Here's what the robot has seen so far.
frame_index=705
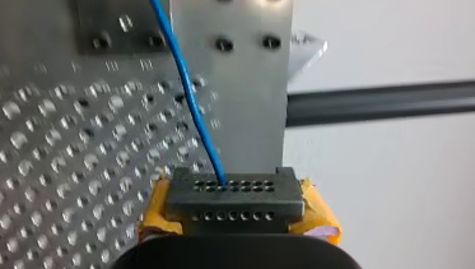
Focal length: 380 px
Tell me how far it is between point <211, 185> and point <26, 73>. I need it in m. 0.159 meters
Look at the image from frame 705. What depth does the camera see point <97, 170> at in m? 0.253 meters
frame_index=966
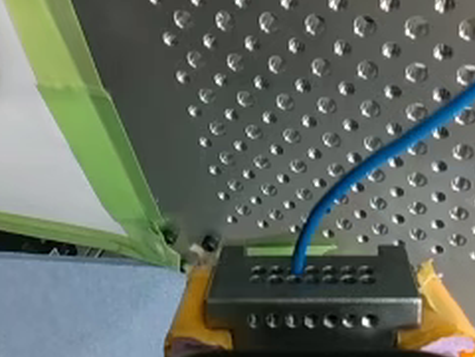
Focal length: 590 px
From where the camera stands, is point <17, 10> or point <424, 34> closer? point <424, 34>
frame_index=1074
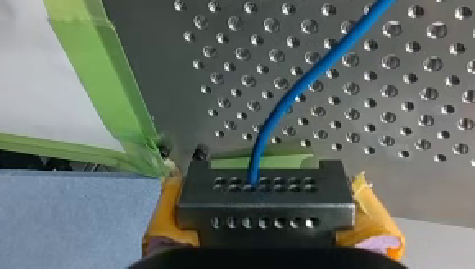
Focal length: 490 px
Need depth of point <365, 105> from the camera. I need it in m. 0.284 meters
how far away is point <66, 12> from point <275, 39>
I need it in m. 0.131 meters
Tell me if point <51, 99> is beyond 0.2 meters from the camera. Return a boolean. true
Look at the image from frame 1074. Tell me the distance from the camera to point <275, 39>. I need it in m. 0.266 meters
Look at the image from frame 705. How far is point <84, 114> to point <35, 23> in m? 0.058 meters
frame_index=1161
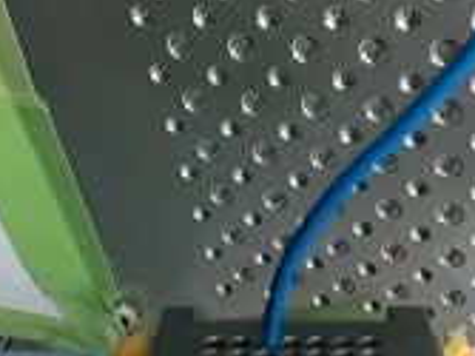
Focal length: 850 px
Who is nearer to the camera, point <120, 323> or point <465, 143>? point <465, 143>
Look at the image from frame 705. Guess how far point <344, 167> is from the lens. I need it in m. 0.338 meters
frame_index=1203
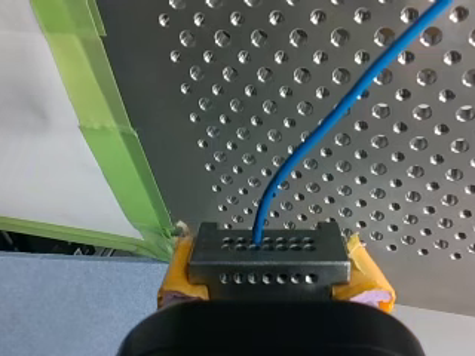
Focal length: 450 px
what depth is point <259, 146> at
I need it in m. 0.283 meters
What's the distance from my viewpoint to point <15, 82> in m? 0.319 meters
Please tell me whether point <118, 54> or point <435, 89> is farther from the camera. point <118, 54>
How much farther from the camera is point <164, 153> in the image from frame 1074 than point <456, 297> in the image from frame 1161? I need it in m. 0.072 meters
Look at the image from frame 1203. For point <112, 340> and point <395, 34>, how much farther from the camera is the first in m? 0.311 meters
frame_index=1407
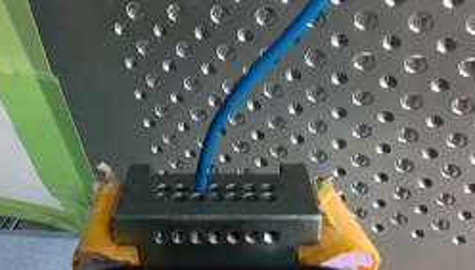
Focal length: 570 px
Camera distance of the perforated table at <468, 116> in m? 0.255 meters
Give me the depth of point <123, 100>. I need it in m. 0.306 meters
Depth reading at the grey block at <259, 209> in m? 0.118 meters
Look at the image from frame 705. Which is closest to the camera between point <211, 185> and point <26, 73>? point <211, 185>
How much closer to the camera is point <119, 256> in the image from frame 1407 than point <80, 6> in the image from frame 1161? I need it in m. 0.158 meters
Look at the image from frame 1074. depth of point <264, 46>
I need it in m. 0.272 meters
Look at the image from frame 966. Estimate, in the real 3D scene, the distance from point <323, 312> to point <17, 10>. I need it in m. 0.258 meters
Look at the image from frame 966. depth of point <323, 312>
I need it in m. 0.107 meters
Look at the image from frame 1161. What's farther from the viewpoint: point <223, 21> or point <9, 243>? point <9, 243>
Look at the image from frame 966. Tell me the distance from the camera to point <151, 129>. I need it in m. 0.333 meters
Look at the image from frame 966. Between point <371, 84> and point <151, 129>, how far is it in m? 0.131 meters
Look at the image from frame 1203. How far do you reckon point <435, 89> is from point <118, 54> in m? 0.177 meters
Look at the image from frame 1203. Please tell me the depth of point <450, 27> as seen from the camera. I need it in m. 0.196 meters
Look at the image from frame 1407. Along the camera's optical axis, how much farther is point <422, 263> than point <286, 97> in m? 0.063 meters
